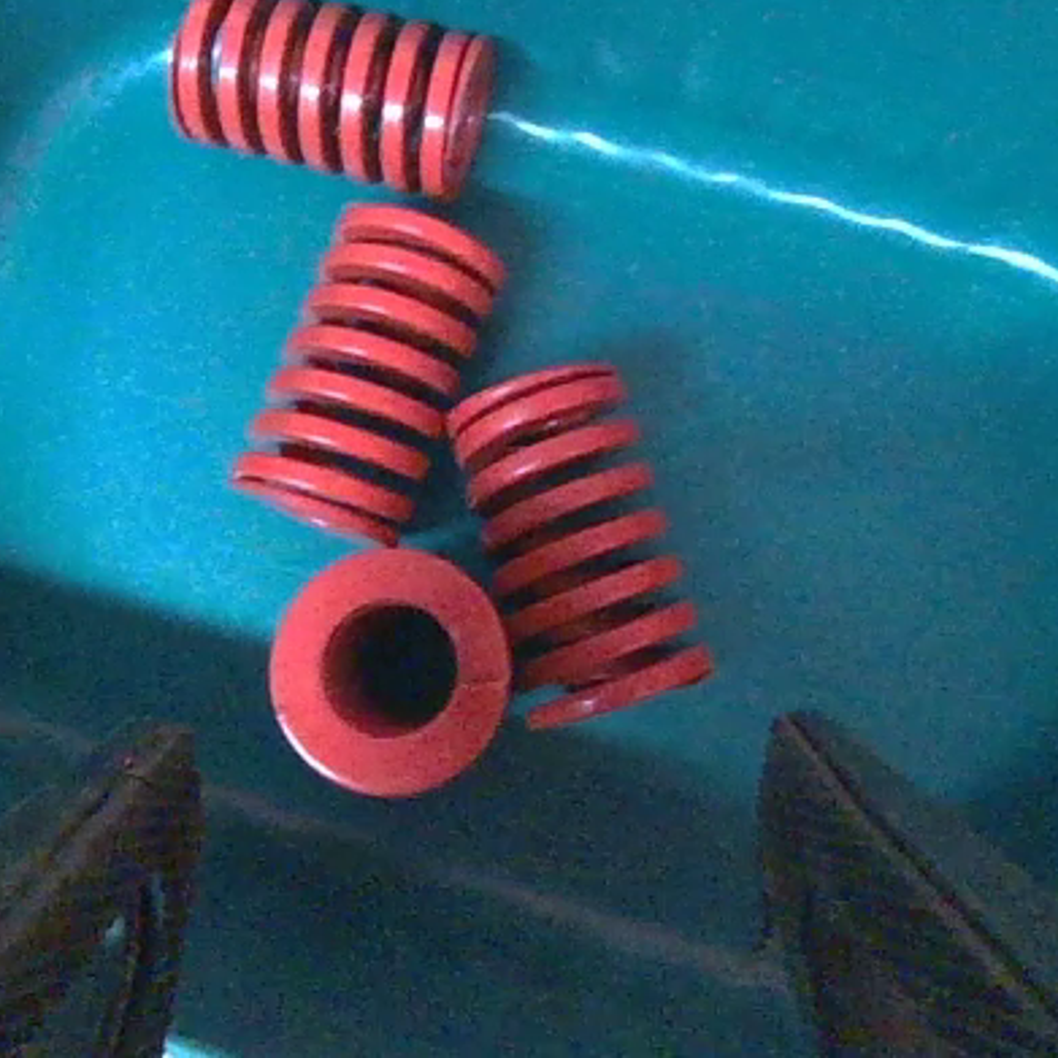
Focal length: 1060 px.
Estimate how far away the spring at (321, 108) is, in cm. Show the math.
True size ≈ 2.7 cm
Endpoints: (308, 165), (347, 7)
Apparent size = sqrt((347 - 308)^2 + (165 - 7)^2) = 163 px
Depth = focal length * true size / apparent size = 1060 * 2.7 / 163 = 17.6 cm
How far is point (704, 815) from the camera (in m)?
0.171
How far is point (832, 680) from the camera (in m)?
0.175
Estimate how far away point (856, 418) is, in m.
0.185
